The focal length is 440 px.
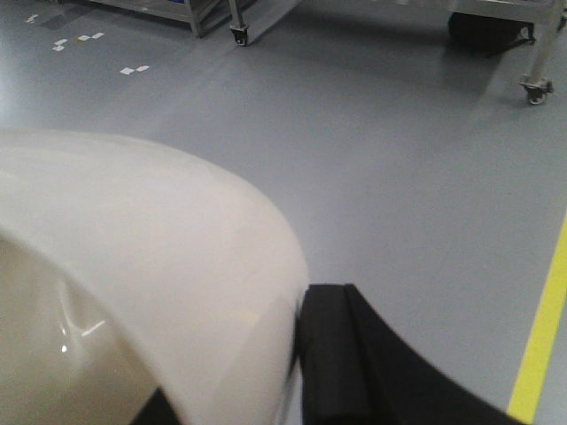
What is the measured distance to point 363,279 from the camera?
1263 mm

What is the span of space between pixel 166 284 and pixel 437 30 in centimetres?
237.6

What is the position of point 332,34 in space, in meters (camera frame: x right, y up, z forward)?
(0.259, 0.835, 2.259)

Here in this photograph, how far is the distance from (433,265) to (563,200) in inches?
19.32

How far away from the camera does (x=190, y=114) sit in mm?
1916

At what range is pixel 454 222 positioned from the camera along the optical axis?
1364 mm

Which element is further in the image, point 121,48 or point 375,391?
point 121,48

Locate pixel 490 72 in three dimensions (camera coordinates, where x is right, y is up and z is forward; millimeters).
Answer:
(887, 535, 1882)

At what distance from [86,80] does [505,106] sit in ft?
6.335

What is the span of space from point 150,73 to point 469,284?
5.765ft

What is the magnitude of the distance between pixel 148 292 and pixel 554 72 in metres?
2.163

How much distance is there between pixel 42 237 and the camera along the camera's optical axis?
0.088m

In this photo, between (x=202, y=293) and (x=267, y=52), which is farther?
(x=267, y=52)

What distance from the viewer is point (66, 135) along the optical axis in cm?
12.6

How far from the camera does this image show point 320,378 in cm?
7.8

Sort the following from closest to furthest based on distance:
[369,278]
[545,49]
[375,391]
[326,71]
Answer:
1. [375,391]
2. [369,278]
3. [545,49]
4. [326,71]

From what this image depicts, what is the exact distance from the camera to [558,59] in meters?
1.891

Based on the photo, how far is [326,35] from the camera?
88.96 inches

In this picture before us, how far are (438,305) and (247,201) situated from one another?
1.170 meters

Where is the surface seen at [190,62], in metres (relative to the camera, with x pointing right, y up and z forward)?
(-0.461, 0.685, 2.229)

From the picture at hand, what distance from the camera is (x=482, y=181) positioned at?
146.7 cm

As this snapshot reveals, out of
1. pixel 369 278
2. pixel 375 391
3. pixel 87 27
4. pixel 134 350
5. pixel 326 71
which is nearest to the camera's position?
pixel 375 391
